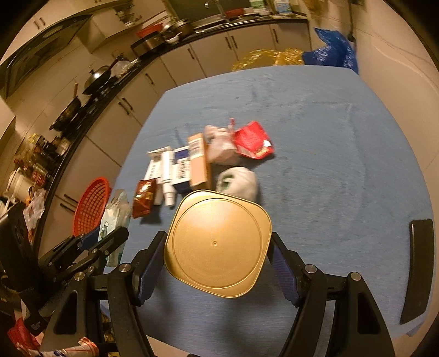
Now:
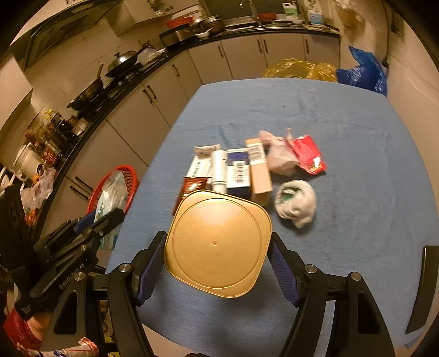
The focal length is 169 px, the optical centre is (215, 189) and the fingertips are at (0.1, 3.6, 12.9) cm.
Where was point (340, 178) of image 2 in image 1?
[293, 159]
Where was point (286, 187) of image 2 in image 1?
[225, 176]
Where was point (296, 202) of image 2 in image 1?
[230, 189]
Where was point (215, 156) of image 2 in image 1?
[164, 157]
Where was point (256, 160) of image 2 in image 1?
[194, 154]
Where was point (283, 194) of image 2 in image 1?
[224, 183]
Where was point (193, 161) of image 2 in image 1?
[150, 164]
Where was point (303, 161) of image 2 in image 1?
[249, 147]
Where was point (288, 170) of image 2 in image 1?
[231, 159]
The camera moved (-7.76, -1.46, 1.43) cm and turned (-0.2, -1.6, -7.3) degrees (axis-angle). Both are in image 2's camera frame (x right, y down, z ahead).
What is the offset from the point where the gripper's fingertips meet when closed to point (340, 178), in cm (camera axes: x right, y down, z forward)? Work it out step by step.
In image 1: (293, 159)
Lens distortion: too large to triangulate
Depth ≈ 23.1 cm
Right of the camera ≈ 21.5 cm
Down from the camera ≈ -1.9 cm
Offset = (right, down, depth) − fingertips = (21.5, -1.9, 23.1) − (0.1, 3.6, 12.9) = (21.4, -5.5, 10.2) cm
Between the fingers? no
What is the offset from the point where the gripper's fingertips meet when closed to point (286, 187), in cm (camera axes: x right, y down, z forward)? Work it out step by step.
In image 1: (225, 176)
Lens distortion: too large to triangulate
Depth ≈ 22.4 cm
Right of the camera ≈ 10.1 cm
Down from the camera ≈ -0.3 cm
Offset = (right, down, depth) − fingertips = (10.1, -0.3, 22.4) − (0.1, 3.6, 12.9) = (10.0, -3.9, 9.5) cm
Between the fingers? no
